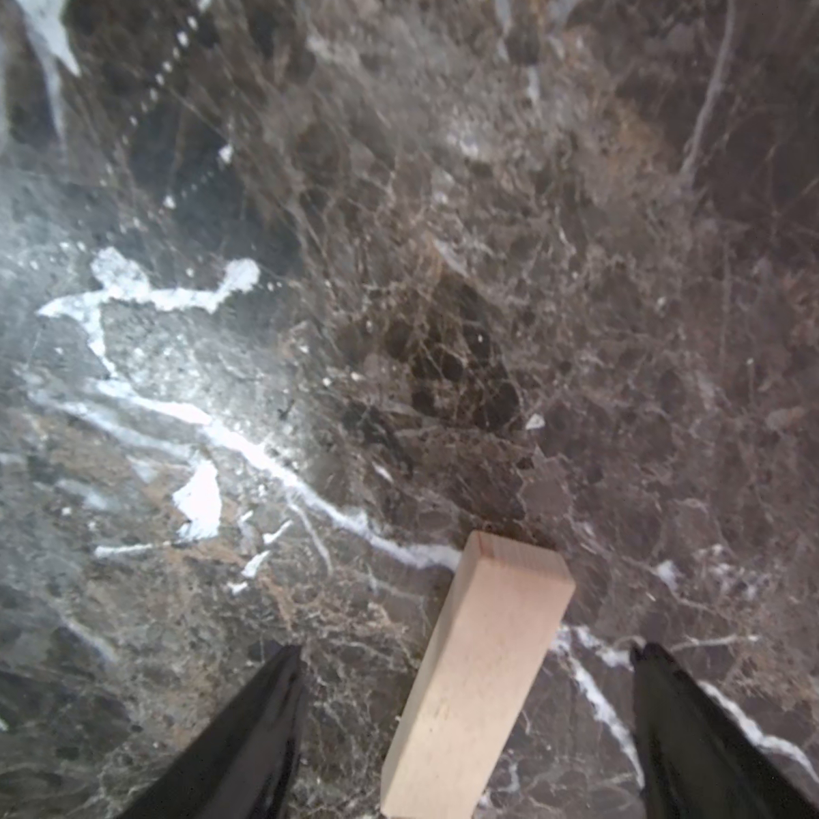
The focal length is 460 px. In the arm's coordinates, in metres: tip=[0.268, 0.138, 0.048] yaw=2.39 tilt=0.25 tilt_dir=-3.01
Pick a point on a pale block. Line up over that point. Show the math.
Pale block: pixel (511, 590)
Where the gripper would land: (452, 576)
Gap right in the image: about 0.015 m
Gap up in the image: about -0.001 m
Image right, in the arm's axes = (cos(yaw), sin(yaw)) = (cos(2.39), sin(2.39)) = (-0.731, 0.683)
Image up, in the arm's axes = (-sin(yaw), cos(yaw)) = (-0.683, -0.731)
Move = gap right * image right + gap up * image up = 0.015 * (-0.731, 0.683) + (-0.001) * (-0.683, -0.731) = (-0.010, 0.011) m
New position = tip + move = (0.268, 0.138) + (-0.010, 0.011) = (0.258, 0.149) m
Distance to move = sqrt((-0.010)^2 + 0.011^2) = 0.015 m
Lined up to begin with (within 0.02 m)? 0.015 < 0.02, so yes
